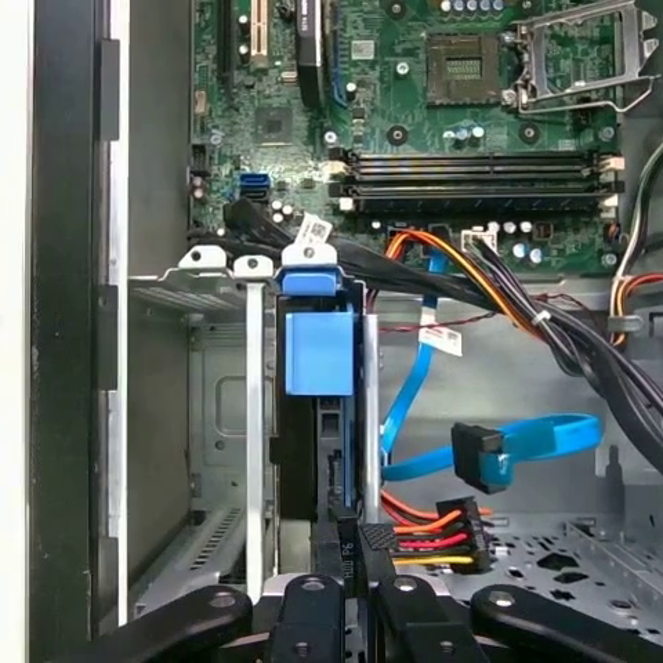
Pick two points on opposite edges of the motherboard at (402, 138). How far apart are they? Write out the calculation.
True size ≈ 24.3 cm
Edge pixels: (192, 138), (618, 138)
Apparent size = 618 - 192 = 426 px
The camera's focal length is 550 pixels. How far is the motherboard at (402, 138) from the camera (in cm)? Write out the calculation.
Distance from the camera = focal length × true size / apparent size = 550 × 24.3 / 426 = 31.4 cm
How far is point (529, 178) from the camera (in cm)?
29.9
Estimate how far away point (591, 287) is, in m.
0.32
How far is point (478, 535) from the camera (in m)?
0.17
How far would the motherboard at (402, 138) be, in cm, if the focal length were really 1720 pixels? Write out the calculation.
Distance from the camera = focal length × true size / apparent size = 1720 × 24.3 / 426 = 98.1 cm
